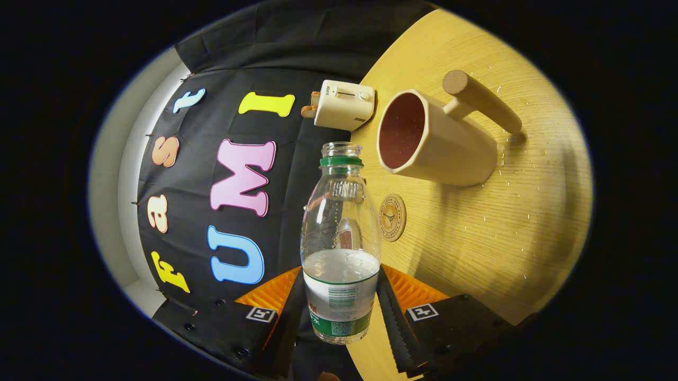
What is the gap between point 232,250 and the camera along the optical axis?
0.642 m

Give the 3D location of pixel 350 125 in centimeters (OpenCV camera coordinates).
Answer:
(1.8, -26.3, 50.6)

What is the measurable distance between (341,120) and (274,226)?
547 millimetres

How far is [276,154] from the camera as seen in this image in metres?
0.703

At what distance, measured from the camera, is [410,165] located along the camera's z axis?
0.124 m

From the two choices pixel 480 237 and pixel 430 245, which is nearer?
pixel 480 237

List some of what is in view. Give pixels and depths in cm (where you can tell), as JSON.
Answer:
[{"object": "large cream-coloured faceted cup", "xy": [439, 143], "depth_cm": 10.6}, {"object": "small cream toaster", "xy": [344, 105], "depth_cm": 41.2}, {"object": "small round wooden coaster", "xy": [392, 217], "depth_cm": 32.4}, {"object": "clear plastic bottle", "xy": [340, 233]}, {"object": "round pale wooden table", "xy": [503, 227]}]

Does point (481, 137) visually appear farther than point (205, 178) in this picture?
No

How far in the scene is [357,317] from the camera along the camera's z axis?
108mm

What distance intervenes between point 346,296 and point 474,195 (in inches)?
7.12

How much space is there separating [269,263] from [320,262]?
718mm

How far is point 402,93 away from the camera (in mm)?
123

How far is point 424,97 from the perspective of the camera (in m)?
0.098

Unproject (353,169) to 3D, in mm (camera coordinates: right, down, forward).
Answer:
(6, -22, 119)

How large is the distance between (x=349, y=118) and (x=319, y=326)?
1.732 feet

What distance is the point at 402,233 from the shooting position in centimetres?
29.3

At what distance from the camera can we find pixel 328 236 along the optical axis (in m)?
0.108

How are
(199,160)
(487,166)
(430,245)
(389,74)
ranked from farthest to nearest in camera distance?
(199,160) → (389,74) → (430,245) → (487,166)
